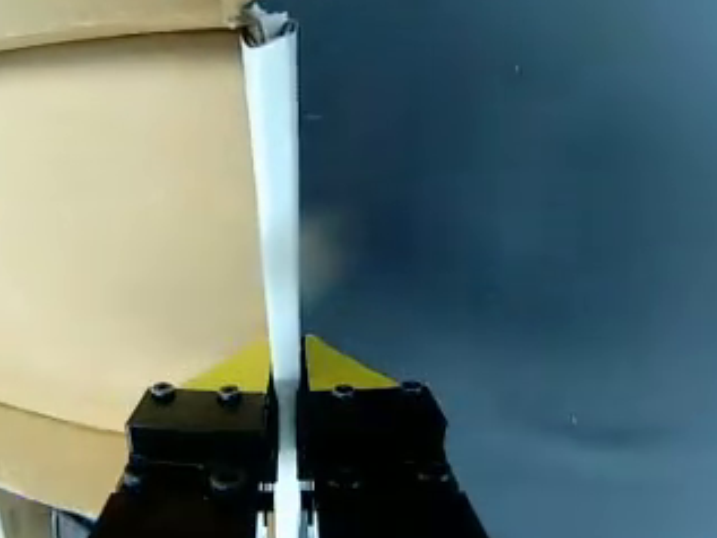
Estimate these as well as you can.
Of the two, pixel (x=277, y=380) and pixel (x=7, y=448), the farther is pixel (x=7, y=448).
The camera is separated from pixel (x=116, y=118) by 0.086 m.
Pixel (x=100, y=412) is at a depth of 0.138 m.
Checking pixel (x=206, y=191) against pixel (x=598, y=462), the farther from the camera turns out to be pixel (x=598, y=462).
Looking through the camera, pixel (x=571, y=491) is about 0.187 m away.
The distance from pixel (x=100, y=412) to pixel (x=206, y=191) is 0.095 m.
